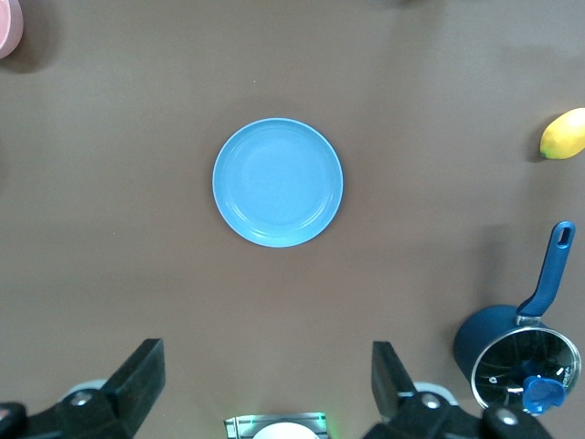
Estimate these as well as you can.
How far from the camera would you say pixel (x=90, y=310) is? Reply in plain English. Its depth is about 62.2 centimeters.
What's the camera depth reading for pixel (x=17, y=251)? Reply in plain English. The depth is 59.2 centimeters.
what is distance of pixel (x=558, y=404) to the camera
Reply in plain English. I'd say 53.2 centimeters.
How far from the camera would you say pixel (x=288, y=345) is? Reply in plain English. Maybe 64.2 centimeters.
